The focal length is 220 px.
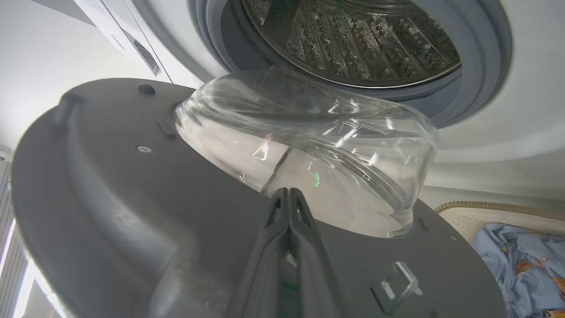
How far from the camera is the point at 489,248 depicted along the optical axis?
0.36 m

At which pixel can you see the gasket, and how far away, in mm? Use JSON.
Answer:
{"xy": [486, 66], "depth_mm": 145}

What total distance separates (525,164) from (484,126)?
3.32 inches

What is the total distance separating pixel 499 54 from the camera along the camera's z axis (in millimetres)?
130

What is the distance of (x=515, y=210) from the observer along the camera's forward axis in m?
0.31

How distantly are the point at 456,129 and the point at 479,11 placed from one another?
7.35 inches

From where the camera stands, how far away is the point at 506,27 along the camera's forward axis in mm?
110

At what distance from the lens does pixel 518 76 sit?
142mm

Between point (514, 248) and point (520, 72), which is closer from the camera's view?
point (520, 72)

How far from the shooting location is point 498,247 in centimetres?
34.6

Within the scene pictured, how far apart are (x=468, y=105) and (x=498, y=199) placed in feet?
0.77

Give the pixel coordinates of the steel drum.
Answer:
[353,39]

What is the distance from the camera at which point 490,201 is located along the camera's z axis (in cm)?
33.7

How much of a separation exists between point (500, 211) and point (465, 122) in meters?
0.23

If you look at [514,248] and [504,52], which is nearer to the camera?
[504,52]

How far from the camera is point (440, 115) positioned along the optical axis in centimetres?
22.7

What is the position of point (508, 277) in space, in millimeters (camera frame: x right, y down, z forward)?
(343, 177, 312)

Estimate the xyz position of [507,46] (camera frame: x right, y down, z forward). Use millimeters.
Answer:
(134, -68, 122)
